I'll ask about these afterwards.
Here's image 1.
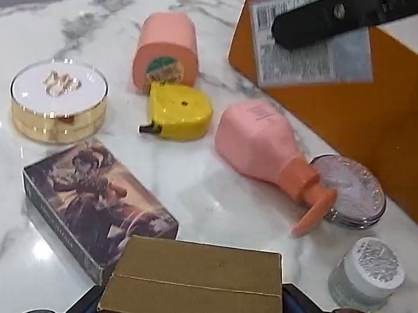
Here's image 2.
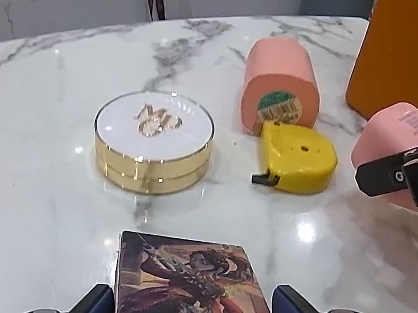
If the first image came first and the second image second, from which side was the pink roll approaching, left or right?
Left.
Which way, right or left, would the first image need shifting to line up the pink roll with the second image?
Right.
